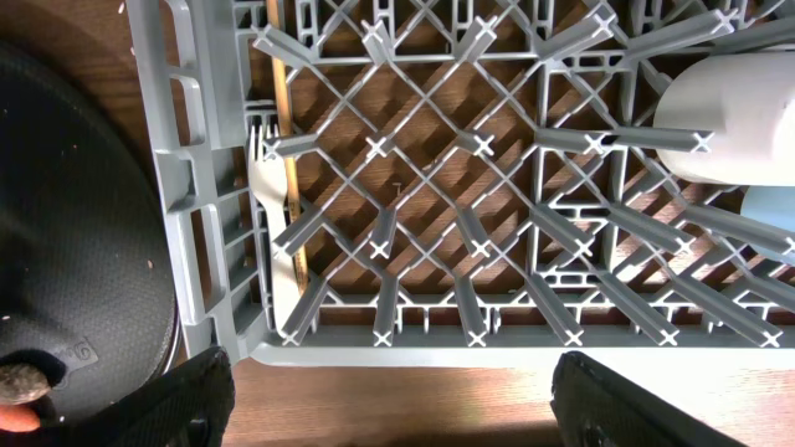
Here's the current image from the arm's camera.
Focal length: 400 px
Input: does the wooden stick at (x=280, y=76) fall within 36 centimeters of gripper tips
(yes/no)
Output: Yes
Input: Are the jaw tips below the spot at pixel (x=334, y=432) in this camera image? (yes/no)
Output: No
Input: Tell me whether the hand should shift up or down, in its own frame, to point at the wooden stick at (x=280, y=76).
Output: Up
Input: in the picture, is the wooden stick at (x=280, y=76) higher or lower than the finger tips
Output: Higher
